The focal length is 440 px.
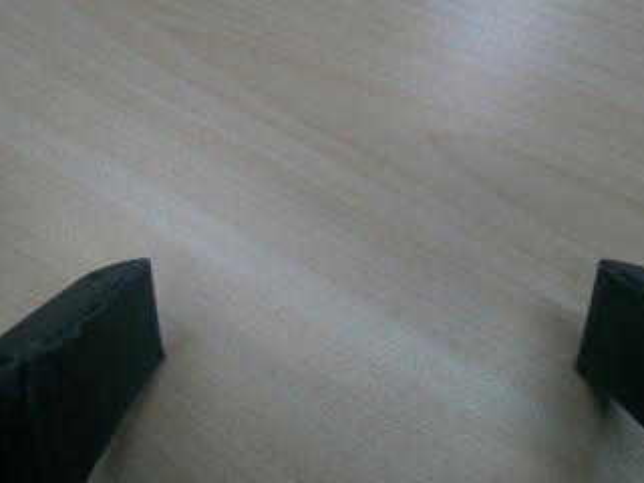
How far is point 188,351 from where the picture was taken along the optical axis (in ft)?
0.321

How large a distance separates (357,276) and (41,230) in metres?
0.082

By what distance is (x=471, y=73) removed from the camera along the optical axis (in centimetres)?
13.6

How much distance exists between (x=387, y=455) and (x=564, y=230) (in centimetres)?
7.1

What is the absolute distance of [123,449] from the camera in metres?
0.089

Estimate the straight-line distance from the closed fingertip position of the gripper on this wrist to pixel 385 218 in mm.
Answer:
14

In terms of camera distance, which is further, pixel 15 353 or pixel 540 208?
pixel 540 208

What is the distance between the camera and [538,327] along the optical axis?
0.324ft

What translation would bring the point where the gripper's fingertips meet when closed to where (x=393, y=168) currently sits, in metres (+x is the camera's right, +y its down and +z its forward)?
(0.009, -0.027, 0.007)

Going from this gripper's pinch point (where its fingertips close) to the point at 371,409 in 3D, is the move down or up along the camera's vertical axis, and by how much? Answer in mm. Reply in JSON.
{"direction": "down", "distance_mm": 29}

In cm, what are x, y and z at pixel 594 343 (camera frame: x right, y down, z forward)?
(4.9, 1.8, 7.8)

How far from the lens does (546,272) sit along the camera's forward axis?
105 mm

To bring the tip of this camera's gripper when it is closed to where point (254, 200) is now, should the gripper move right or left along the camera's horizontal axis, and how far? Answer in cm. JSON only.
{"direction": "left", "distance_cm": 2.8}

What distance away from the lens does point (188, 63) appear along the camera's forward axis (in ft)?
0.459

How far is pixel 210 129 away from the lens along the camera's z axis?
12.7 cm

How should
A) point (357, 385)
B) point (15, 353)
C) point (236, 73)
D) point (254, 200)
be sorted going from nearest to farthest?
point (15, 353) → point (357, 385) → point (254, 200) → point (236, 73)

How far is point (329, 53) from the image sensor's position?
141mm

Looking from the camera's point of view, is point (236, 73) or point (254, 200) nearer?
point (254, 200)

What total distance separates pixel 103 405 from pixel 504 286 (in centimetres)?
8.6

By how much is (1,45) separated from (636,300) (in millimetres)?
190

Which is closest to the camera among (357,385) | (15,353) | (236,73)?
(15,353)

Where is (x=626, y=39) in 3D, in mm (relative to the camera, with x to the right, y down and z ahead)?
(101, -67, 142)

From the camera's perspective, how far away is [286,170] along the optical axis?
12.0 centimetres

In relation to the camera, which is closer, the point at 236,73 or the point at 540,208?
the point at 540,208

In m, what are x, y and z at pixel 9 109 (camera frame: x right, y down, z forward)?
(-0.094, -0.040, 0.132)

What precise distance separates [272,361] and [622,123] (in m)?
0.119

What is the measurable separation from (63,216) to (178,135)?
0.037m
